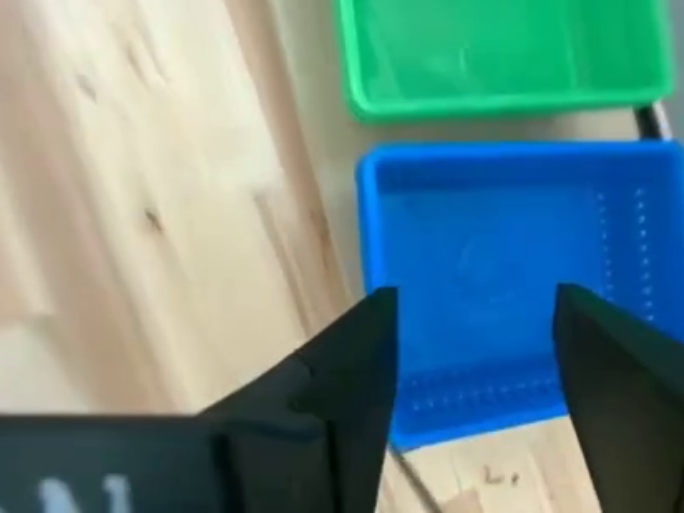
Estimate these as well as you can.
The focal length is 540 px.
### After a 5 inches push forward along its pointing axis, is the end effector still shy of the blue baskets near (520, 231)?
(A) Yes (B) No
(A)

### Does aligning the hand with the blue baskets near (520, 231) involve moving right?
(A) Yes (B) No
(A)

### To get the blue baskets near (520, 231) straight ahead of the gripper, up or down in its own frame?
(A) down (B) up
(A)

